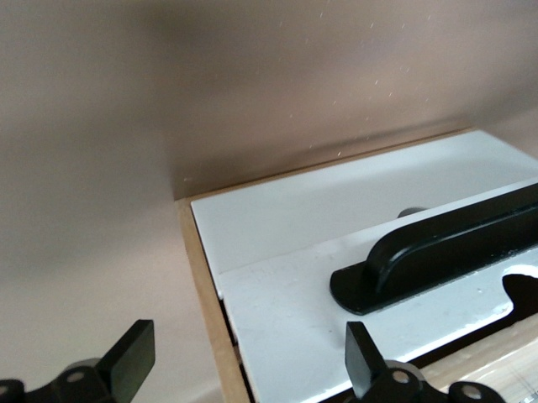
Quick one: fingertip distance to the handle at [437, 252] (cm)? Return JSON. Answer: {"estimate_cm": 11.7}
